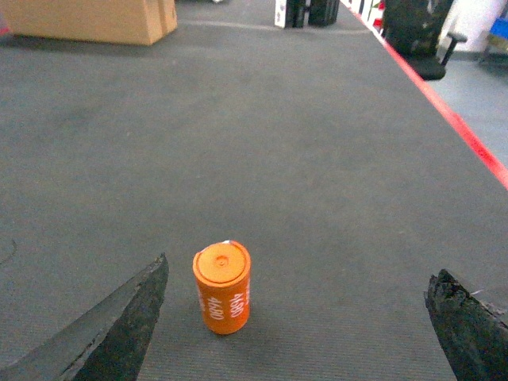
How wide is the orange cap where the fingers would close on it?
Probably around 4.0 cm.

